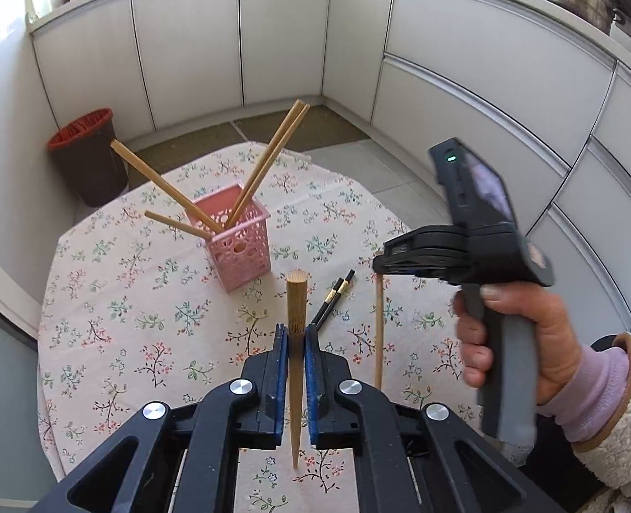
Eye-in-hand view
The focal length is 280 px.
Prompt: Which of the spot at [392, 323] or the spot at [92, 193] is the shorter distance from the camera? Use a full sentence.
Response: Weighing the spot at [392, 323] against the spot at [92, 193] for camera distance, the nearer is the spot at [392, 323].

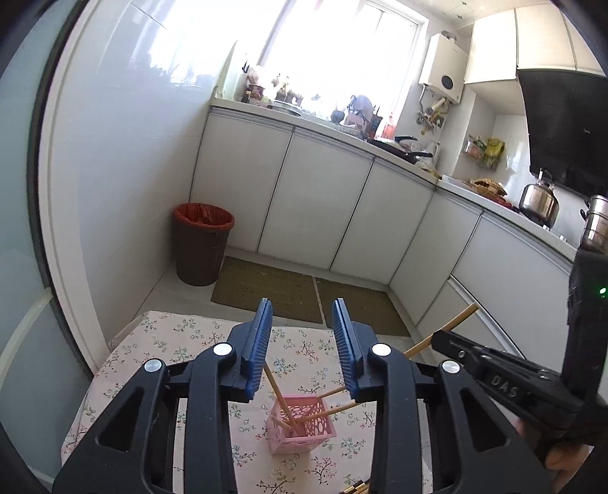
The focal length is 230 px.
Prompt: Which of the spot at [158, 279] or the spot at [469, 333] is the shorter distance from the camera? Use a full sentence.
Response: Weighing the spot at [158, 279] against the spot at [469, 333] for camera distance, the nearer is the spot at [469, 333].

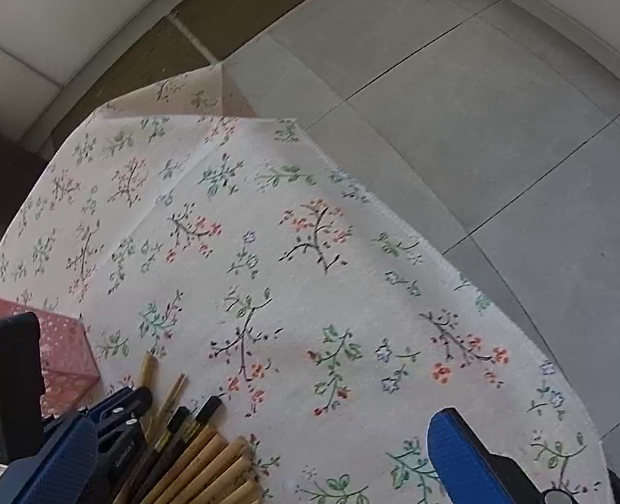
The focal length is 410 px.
Prompt: Which of the spot at [592, 351] or the spot at [321, 4] is the shorter distance from the camera? Use a full sentence.
Response: Weighing the spot at [592, 351] against the spot at [321, 4] for camera distance, the nearer is the spot at [592, 351].

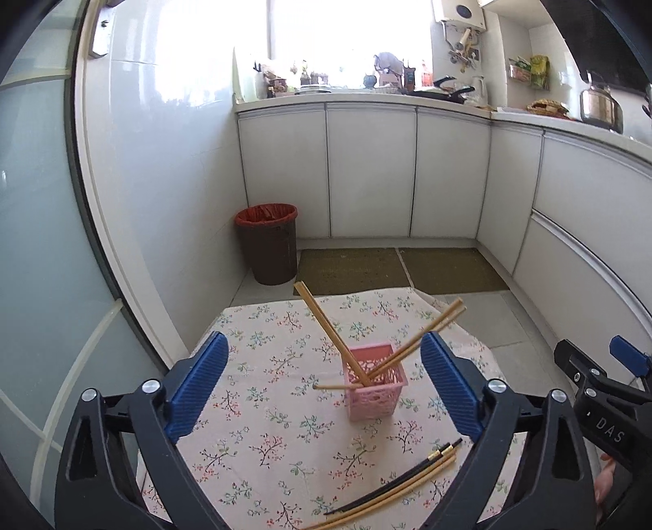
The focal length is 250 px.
Prompt: Which of the spot at [423, 158] or the spot at [332, 244] is the shorter distance from the camera? Use a full sentence.
Response: Weighing the spot at [423, 158] against the spot at [332, 244] for camera distance, the nearer is the spot at [423, 158].

